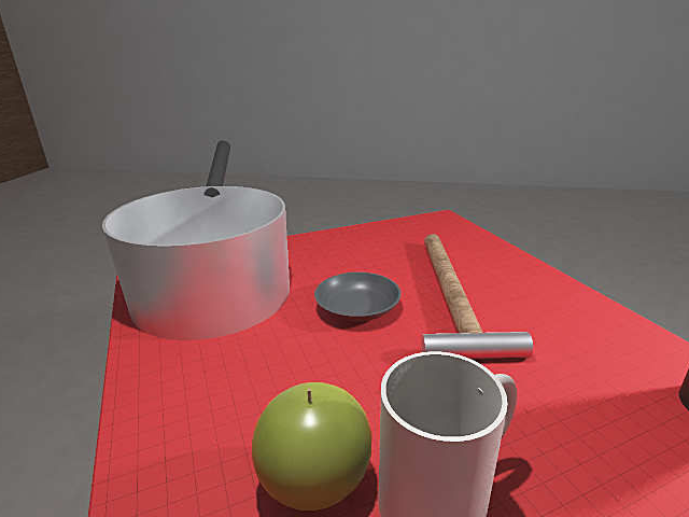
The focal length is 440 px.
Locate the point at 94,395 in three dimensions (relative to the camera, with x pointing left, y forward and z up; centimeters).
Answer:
(76.0, 138.9, -41.8)

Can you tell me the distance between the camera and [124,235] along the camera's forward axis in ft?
1.806

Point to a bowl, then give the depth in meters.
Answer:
(357, 295), 0.562 meters

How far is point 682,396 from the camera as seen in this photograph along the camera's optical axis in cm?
38.5

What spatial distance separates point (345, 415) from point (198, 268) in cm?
23.9

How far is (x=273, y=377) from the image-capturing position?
0.435m

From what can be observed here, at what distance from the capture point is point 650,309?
1.724 meters

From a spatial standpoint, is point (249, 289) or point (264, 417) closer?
point (264, 417)

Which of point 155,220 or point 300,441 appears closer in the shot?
point 300,441

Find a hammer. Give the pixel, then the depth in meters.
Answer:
[466, 320], 0.469 meters

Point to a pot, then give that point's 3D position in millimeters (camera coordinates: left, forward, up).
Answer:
(201, 273), at (145, 458, -15)

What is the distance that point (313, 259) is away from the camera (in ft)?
2.197

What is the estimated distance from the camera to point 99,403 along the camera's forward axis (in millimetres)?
1360

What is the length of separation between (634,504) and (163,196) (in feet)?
1.942

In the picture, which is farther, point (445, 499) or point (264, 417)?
point (264, 417)

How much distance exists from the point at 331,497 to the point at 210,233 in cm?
44.7

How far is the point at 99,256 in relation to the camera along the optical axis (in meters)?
2.281

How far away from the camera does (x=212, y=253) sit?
453mm

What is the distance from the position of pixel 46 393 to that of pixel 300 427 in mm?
1460

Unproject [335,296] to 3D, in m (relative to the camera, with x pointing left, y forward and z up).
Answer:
(0.011, 0.557, -0.048)
